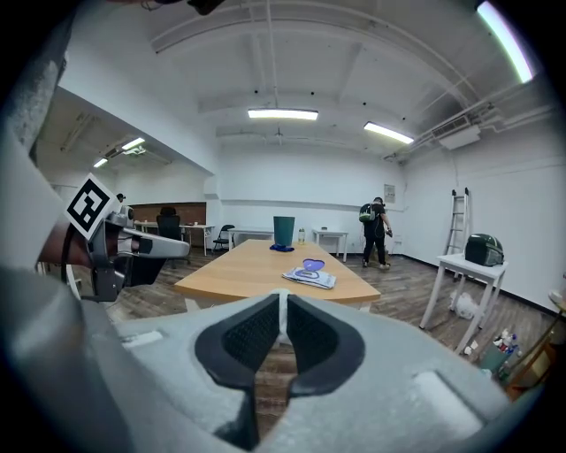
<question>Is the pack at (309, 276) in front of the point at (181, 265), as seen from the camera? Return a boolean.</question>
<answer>true</answer>
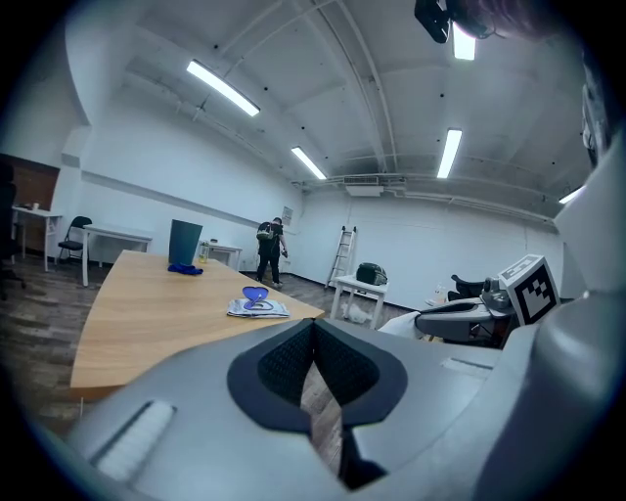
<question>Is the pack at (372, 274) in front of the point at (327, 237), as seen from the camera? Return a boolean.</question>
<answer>true</answer>
